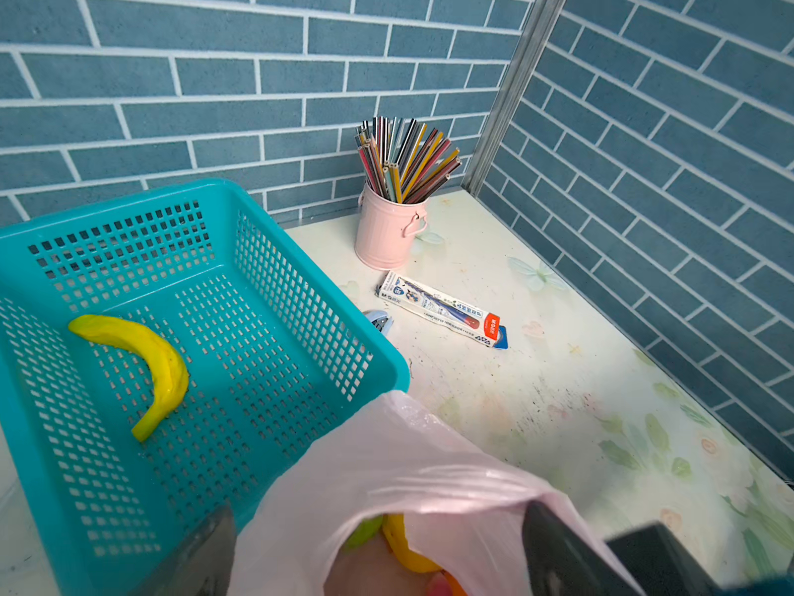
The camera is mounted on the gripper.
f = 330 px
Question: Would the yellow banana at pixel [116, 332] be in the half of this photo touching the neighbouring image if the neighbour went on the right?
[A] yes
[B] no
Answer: [B]

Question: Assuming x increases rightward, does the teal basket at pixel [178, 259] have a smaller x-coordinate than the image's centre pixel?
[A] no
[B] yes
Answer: [B]

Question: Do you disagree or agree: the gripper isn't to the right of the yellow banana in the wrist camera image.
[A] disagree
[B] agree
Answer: [A]

